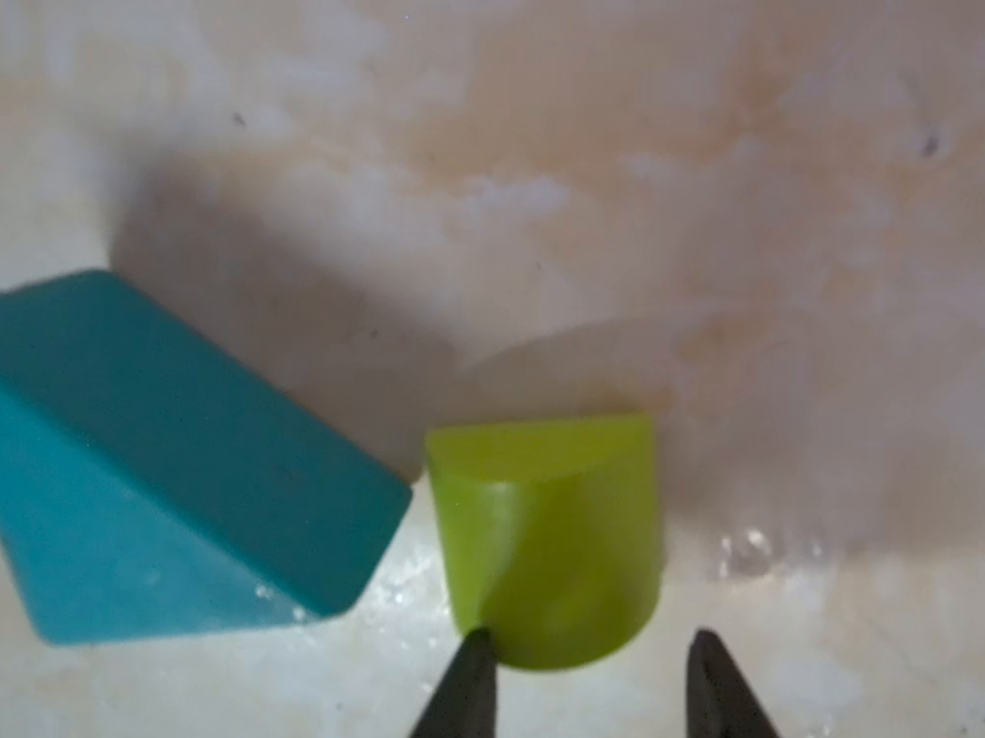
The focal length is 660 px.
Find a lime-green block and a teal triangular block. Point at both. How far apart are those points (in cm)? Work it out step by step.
Lime-green block: at (549, 523), depth ≈ 8.9 cm
Teal triangular block: at (185, 511), depth ≈ 8.2 cm
Offset across the image ≈ 4.5 cm
Depth offset = 8.9 - 8.2 = 0.7 cm
Total distance = sqrt(offset across the image^2 + depth offset^2) = sqrt(4.5^2 + 0.7^2) = 4.6 cm
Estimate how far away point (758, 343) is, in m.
0.102
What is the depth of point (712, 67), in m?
0.093
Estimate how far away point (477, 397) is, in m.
0.105
